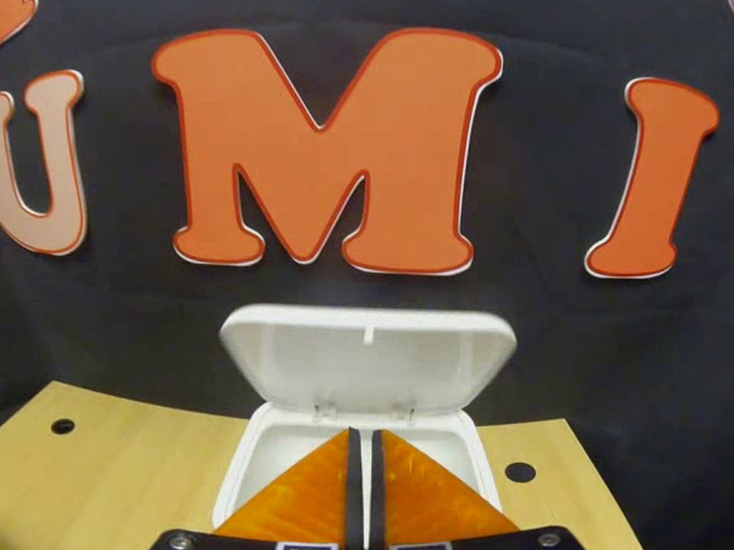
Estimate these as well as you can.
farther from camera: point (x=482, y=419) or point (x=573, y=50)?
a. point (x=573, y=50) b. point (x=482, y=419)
b
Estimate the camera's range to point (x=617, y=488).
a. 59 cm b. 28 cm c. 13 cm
a
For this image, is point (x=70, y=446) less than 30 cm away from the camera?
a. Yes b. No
b
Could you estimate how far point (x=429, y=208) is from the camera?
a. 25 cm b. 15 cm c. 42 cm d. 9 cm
c
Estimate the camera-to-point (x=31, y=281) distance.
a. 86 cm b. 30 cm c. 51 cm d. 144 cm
c
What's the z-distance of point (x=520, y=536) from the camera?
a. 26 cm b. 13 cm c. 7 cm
c
